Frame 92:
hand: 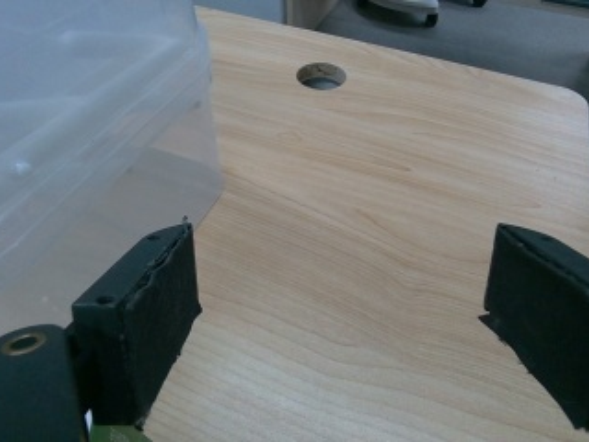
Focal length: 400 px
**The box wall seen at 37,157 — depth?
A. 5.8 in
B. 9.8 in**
A

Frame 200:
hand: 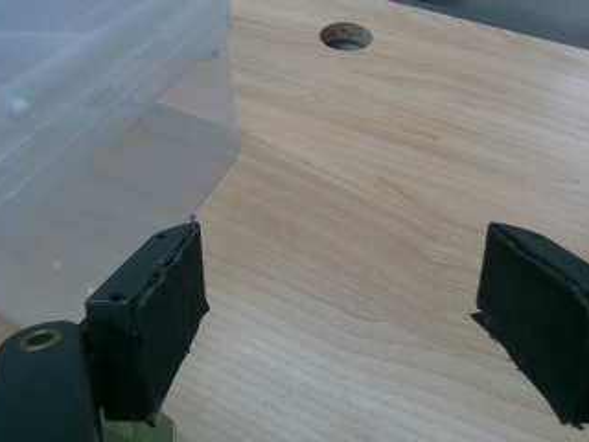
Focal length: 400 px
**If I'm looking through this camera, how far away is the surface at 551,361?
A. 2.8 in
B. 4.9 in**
A

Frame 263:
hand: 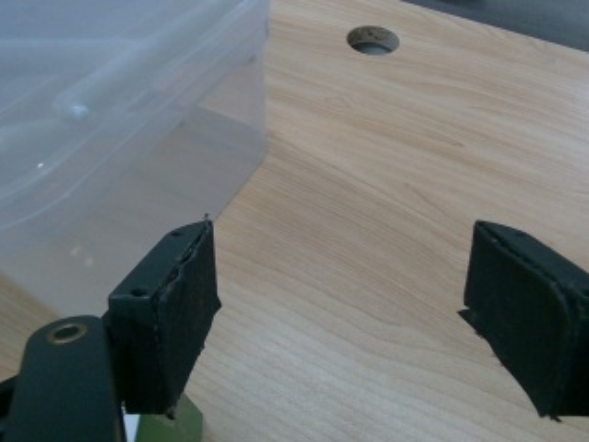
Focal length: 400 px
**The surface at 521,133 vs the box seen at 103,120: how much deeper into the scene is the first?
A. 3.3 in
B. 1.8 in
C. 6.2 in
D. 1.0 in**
C

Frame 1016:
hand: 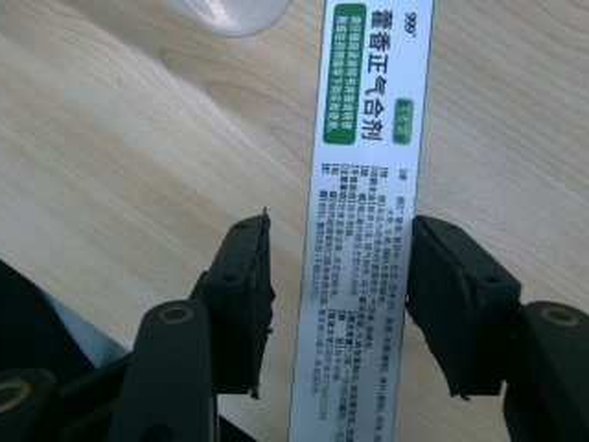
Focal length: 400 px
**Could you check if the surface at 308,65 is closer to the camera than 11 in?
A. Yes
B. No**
A

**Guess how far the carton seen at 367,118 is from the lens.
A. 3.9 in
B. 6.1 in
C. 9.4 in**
A

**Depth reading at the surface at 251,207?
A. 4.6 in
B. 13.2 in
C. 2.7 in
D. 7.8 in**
D

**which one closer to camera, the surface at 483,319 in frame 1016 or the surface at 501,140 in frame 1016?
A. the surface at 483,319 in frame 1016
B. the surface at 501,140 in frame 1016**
A

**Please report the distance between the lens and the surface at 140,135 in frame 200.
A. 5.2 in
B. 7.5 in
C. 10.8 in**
B

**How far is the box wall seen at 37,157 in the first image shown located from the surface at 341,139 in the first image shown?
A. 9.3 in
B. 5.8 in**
A

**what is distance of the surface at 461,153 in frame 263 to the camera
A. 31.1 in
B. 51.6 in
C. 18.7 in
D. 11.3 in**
D

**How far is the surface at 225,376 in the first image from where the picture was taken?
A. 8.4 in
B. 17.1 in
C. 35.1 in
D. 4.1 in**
A

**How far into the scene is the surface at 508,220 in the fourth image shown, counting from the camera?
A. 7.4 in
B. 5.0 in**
A

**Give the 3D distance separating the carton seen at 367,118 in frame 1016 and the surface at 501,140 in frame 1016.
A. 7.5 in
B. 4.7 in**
B

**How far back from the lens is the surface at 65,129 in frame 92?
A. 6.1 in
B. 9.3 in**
A

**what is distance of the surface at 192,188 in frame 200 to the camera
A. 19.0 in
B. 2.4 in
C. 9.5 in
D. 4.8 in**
C

